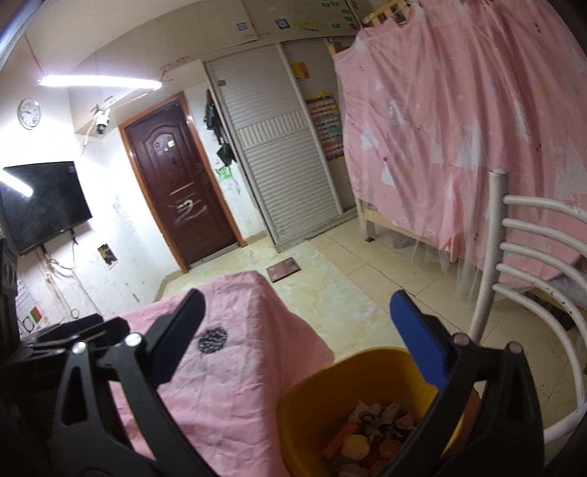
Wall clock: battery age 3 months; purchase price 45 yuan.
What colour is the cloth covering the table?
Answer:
The cloth on the table is pink.
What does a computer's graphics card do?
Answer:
It processes and produces the images that are shown on the screen.
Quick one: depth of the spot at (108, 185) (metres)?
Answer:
About 1.85m
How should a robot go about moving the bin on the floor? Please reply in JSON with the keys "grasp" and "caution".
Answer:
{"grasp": "pinch the rim firmly from above", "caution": "keep it upright so the contents don't spill"}
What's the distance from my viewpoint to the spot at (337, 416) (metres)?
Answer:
About 0.32m
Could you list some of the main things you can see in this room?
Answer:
Door, TV, wall clock, curtains, covered table, bin, metal rails
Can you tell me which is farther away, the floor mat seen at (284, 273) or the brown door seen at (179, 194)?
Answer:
The brown door
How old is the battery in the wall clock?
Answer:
3 months
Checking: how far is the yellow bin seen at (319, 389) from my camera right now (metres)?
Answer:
About 0.28m
